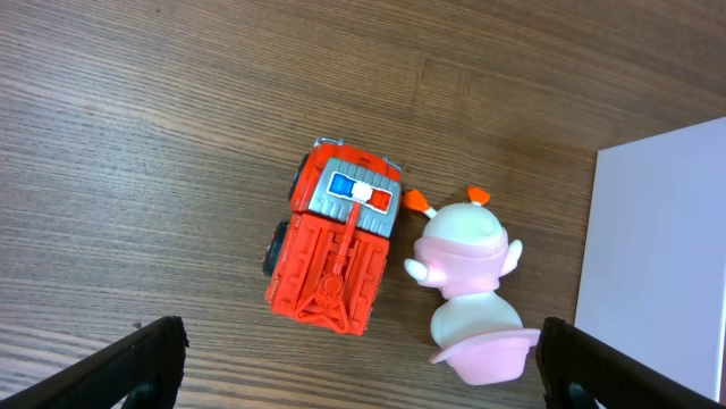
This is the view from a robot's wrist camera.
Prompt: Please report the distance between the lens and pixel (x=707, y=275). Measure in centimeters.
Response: 19.3 centimeters

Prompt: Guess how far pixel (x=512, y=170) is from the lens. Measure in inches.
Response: 10.6 inches

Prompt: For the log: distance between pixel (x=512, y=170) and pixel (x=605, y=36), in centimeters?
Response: 14.8 centimeters

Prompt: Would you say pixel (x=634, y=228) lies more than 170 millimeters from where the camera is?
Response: yes

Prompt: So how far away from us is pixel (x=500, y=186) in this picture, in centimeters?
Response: 26.7 centimeters

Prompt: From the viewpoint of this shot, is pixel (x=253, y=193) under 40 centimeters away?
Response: yes

